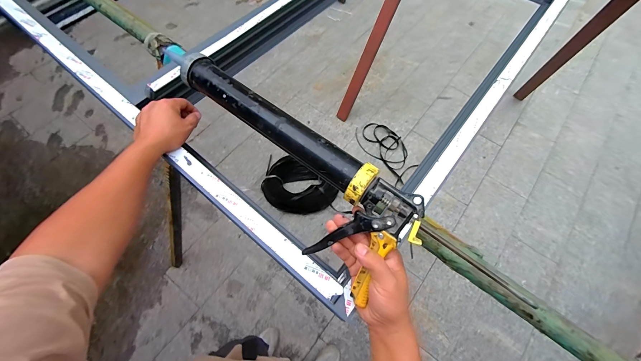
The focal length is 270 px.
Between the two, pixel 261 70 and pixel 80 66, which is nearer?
pixel 80 66

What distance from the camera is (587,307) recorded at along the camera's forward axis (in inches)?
65.51

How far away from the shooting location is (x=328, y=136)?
6.657 feet

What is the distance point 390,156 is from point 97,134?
213.6 cm

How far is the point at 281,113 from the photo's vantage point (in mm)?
432

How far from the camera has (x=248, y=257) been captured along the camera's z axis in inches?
64.20

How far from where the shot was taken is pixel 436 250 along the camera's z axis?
57.1cm

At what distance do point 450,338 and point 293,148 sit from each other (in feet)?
5.273

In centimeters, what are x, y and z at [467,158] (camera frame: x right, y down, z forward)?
(112.0, -17.1, 207.3)

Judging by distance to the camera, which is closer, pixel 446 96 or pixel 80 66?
pixel 80 66

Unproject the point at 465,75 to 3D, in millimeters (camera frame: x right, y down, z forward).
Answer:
(1179, -850, 2204)

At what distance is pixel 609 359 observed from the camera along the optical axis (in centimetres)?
49.3

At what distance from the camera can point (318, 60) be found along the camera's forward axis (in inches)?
91.64

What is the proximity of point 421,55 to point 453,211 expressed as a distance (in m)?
1.453

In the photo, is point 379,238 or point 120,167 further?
point 120,167

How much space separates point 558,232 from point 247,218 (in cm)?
215.6

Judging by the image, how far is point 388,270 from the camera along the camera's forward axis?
1.226 feet

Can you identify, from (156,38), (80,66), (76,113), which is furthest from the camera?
(76,113)

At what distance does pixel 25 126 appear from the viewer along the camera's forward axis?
78.59 inches

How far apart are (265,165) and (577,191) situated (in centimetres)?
222.2

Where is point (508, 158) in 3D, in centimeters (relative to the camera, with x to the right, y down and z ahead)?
(140.9, -16.3, 203.6)

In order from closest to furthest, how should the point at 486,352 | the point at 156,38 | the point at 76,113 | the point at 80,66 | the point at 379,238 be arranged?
the point at 379,238
the point at 80,66
the point at 156,38
the point at 486,352
the point at 76,113

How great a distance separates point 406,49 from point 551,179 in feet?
5.153
